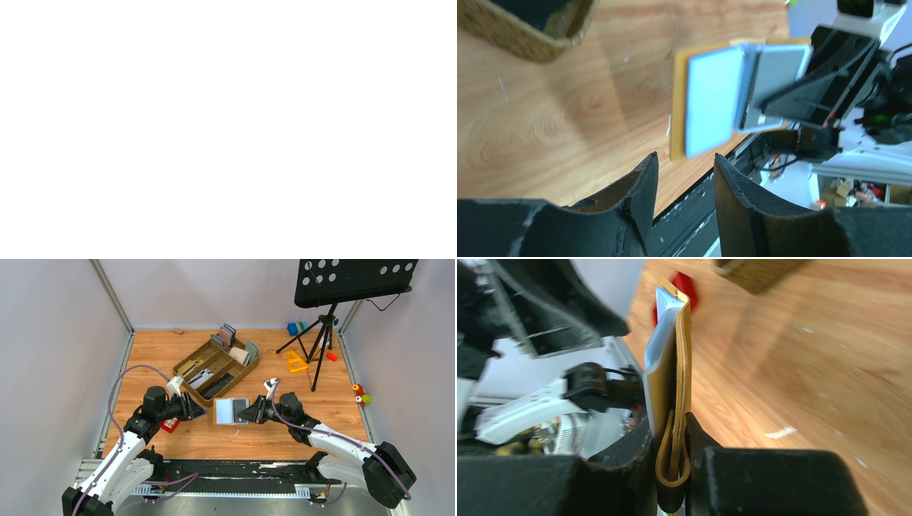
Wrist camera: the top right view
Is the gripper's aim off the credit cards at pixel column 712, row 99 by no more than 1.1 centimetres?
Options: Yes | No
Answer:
No
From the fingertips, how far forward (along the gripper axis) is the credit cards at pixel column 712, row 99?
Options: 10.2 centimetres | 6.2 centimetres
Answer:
6.2 centimetres
